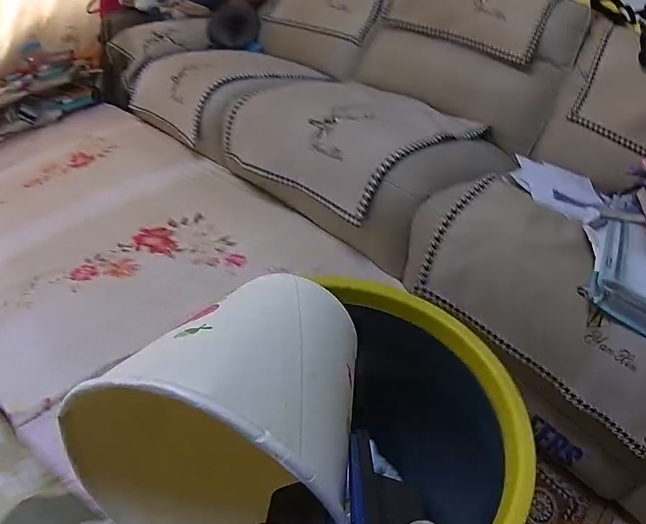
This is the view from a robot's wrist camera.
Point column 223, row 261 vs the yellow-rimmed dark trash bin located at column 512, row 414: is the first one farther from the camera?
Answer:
Yes
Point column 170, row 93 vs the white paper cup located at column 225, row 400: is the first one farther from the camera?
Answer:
Yes
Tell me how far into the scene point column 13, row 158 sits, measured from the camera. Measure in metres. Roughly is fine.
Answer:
1.55 metres
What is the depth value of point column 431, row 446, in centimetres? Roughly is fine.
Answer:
31 centimetres
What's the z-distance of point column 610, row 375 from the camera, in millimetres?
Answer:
659 millimetres
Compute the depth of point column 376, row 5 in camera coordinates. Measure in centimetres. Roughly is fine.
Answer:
149 centimetres
